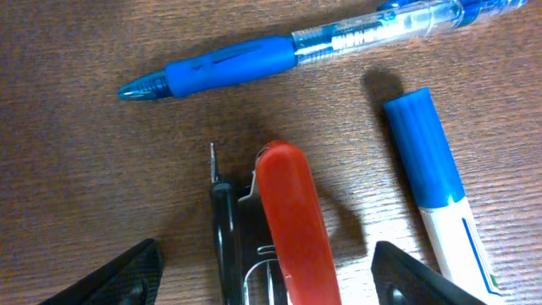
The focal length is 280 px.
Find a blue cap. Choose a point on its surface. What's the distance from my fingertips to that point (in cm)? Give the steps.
Where the fingertips would meet: pixel (268, 252), depth: about 9.5 cm
Blue cap: pixel (412, 117), depth: about 8.8 cm
Ahead = object depth - fingertip depth = 8.8 - 9.5 = -0.7 cm
Right of the fingertips: about 4.7 cm
Down from the fingertips: about -4.6 cm
Distance = sqrt(ahead^2 + right^2 + down^2) = sqrt((-0.7)^2 + 4.7^2 + (-4.6)^2) = 6.6 cm
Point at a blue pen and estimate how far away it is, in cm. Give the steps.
Position in the image: (405, 19)
Edge pixels: (316, 26), (325, 58)
Span in the image = sqrt((325 - 316)^2 + (58 - 26)^2) = 33 px
Physical span: about 1.0 cm
Distance from the camera = focal length * physical span / span in the image = 280 * 1.0 / 33 = 8.5 cm
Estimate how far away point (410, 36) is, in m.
0.091
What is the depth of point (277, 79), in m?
0.097
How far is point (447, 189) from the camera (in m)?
0.088
